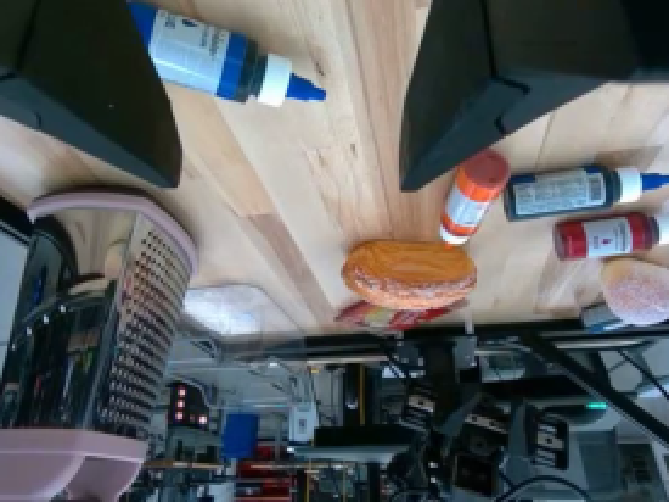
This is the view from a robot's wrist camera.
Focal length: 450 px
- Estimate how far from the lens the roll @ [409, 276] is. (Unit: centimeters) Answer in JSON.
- {"value_cm": 44}
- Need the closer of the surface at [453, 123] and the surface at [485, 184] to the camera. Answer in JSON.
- {"value": "surface at [453, 123]"}
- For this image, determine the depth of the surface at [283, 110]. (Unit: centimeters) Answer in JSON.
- {"value_cm": 30}
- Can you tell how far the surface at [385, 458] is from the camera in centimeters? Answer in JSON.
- {"value_cm": 126}
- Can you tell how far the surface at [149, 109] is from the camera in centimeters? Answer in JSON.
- {"value_cm": 9}
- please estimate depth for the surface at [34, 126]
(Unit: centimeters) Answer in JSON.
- {"value_cm": 7}
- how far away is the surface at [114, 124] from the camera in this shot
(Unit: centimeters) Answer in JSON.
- {"value_cm": 8}
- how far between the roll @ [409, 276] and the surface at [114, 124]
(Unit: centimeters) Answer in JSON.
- {"value_cm": 38}
